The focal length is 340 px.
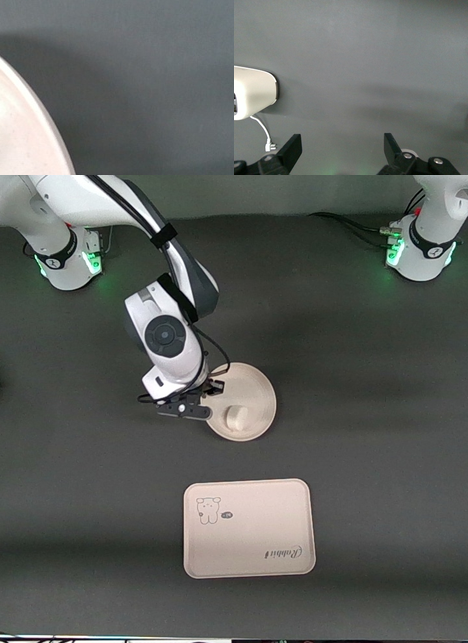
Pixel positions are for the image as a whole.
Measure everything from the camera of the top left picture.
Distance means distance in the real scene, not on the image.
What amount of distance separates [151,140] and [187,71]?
2.16 inches

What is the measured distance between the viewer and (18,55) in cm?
23.1

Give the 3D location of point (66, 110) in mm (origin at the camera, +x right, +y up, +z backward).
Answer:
(-35, -17, -238)

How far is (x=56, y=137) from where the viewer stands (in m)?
0.140

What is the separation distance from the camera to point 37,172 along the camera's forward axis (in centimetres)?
17.9

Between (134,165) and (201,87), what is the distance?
73 mm

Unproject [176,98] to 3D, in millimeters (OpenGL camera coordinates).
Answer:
(41, -8, -238)

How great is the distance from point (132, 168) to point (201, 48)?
0.097 meters

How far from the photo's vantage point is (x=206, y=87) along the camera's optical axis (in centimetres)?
23.7

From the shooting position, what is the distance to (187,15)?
0.228 metres

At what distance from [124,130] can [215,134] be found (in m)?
0.064

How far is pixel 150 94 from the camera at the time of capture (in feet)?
0.778

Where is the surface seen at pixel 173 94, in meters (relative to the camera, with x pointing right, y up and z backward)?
(0.038, -0.006, -0.238)

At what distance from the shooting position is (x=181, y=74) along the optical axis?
0.772 feet

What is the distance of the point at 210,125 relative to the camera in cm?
24.2

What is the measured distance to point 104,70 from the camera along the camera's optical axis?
0.234 meters

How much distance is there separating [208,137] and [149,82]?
0.192ft

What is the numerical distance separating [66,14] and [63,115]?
70 millimetres
